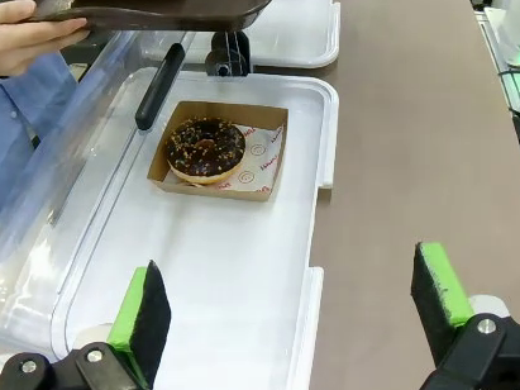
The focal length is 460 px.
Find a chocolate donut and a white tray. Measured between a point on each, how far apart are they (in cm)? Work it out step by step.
Chocolate donut: at (206, 147), depth ≈ 54.3 cm
White tray: at (224, 290), depth ≈ 42.5 cm
Offset in the image plane ≈ 13.7 cm
Depth offset = 54.3 - 42.5 = 11.8 cm
Total distance = sqrt(offset in the image plane^2 + depth offset^2) = sqrt(13.7^2 + 11.8^2) = 18.1 cm
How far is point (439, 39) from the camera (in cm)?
77.3
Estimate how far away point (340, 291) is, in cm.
44.2
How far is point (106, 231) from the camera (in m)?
0.473
